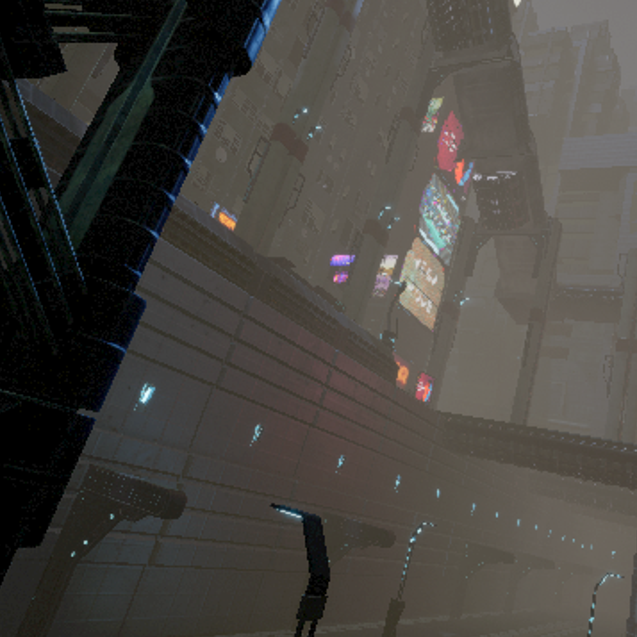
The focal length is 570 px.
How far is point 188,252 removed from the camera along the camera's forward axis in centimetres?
2077

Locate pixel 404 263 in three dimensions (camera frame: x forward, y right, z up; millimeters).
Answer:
(50055, 7801, 4978)

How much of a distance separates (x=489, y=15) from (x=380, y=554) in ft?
110

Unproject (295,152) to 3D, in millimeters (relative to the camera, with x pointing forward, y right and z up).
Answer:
(29959, -1019, 8640)

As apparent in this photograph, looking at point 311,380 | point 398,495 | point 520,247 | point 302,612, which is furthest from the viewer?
point 520,247

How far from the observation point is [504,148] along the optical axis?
134 feet

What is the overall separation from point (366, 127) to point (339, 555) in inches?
1275

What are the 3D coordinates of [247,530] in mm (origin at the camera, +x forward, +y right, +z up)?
(23206, -2549, -8160)

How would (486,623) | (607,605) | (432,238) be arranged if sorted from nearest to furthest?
(486,623) → (432,238) → (607,605)

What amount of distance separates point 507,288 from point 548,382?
16.2 meters

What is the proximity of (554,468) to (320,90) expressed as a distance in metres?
25.2

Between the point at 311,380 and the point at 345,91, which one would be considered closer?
the point at 311,380

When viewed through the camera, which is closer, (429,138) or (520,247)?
(520,247)

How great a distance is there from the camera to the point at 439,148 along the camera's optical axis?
53.9m

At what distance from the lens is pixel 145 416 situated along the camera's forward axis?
19610mm

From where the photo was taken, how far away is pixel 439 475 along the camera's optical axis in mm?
36151

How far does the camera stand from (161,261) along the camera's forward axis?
63.4 feet

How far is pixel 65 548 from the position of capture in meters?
17.3

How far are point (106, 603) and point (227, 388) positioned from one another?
741 centimetres

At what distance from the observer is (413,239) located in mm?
51314

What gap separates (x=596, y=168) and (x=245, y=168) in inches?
1966

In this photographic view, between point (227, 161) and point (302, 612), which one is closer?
point (302, 612)

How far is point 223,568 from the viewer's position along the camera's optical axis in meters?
22.5
